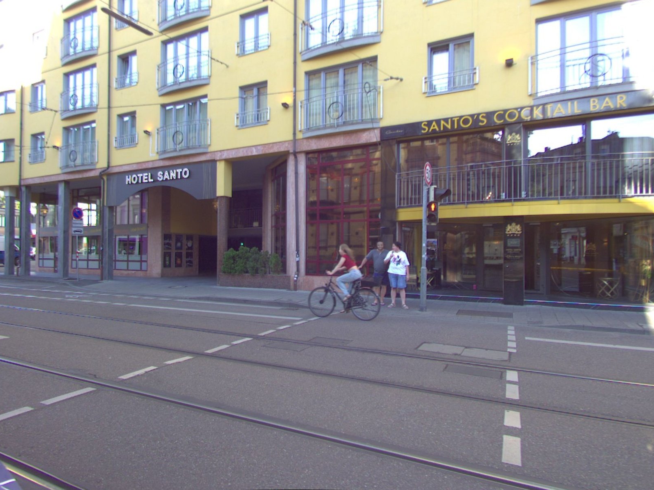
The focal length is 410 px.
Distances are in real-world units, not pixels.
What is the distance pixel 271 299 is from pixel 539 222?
8.65 metres

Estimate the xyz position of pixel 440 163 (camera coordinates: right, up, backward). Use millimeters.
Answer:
(3467, 2456, -12882)

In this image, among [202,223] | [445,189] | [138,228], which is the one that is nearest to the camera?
[445,189]

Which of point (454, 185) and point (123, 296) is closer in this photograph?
point (454, 185)

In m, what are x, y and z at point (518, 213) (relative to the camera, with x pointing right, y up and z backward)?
(5.00, 0.80, -11.10)

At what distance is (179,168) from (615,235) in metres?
17.7

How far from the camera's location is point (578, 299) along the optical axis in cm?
1152

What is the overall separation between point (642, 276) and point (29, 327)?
16.7 meters

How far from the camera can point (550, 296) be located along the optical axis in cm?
1228

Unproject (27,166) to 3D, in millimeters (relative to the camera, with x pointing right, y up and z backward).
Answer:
(-16427, 4204, -21218)

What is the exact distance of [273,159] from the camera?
16279 millimetres

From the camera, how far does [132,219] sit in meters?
22.1

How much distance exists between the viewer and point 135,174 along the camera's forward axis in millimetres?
17776

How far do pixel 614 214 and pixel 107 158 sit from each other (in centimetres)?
1964

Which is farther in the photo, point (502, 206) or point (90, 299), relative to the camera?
point (90, 299)

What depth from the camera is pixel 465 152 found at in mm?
12596

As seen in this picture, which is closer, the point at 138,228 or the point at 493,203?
the point at 493,203

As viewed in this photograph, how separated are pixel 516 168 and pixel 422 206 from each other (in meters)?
2.64

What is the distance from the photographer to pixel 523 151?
11610 millimetres

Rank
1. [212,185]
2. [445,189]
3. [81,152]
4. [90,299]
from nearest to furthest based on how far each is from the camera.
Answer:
[445,189] → [90,299] → [212,185] → [81,152]

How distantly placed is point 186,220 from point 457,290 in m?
15.4

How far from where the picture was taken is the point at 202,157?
53.2 feet

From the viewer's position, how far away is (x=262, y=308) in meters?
11.4
